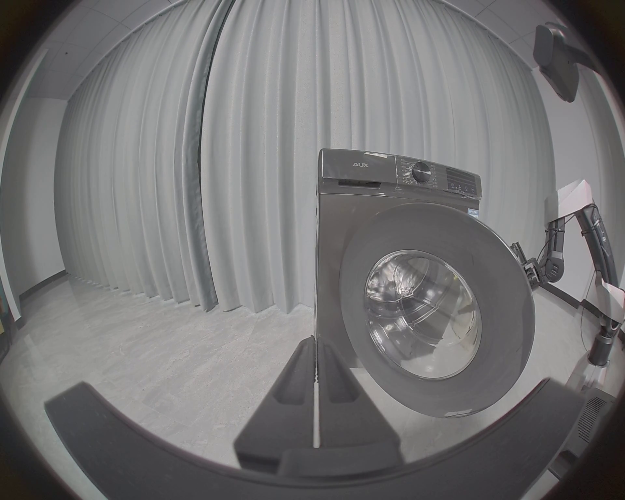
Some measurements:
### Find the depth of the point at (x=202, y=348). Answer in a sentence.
The depth is 71.9 centimetres.

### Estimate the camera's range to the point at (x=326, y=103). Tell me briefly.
Somewhere near 75.0 centimetres.

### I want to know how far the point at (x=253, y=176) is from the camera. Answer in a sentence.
The point at (x=253, y=176) sits about 84.8 centimetres away.

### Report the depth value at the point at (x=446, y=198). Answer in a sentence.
I'd estimate 44.1 centimetres.

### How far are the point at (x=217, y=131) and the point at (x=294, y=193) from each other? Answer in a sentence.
My estimate is 57.7 centimetres.

